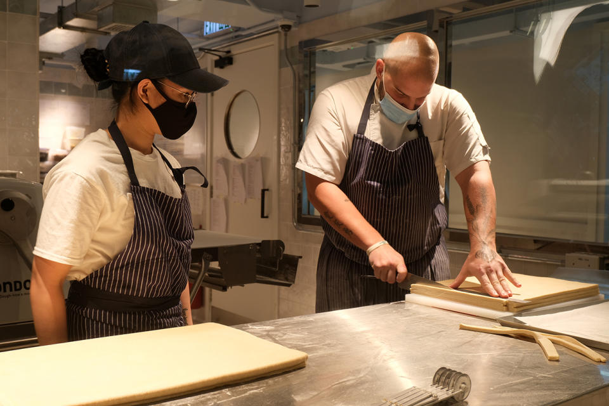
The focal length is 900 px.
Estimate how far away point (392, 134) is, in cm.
259.5
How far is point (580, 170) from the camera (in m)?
3.20
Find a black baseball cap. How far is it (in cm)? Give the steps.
Position in the image: (157, 59)
Opposite edges: (106, 46), (228, 80)
Span in the image = √((228 − 106)² + (80 − 46)²) = 127 px
Real span ≈ 29.3 cm
Distance = focal length × real span / span in the image = 900 × 29.3 / 127 = 207.6 cm
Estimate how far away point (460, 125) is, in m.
2.63
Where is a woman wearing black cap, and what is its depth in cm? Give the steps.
Position in the image: (122, 198)
Opposite edges: (91, 337), (162, 25)
Span in the image = √((162 − 91)² + (337 − 25)²) = 320 px
Real span ≈ 73.3 cm
Distance = focal length × real span / span in the image = 900 × 73.3 / 320 = 206.2 cm
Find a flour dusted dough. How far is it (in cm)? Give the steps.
Position in the image: (526, 292)
Opposite edges: (410, 291), (598, 291)
Span in the image = 598 − 410 = 188 px
Real span ≈ 46.1 cm
Distance = focal length × real span / span in the image = 900 × 46.1 / 188 = 220.7 cm
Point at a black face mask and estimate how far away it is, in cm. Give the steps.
Position in the image: (173, 117)
Opposite edges: (144, 103), (189, 128)
Span in the image = √((189 − 144)² + (128 − 103)²) = 51 px
Real span ≈ 12.3 cm
Distance = focal length × real span / span in the image = 900 × 12.3 / 51 = 217.1 cm
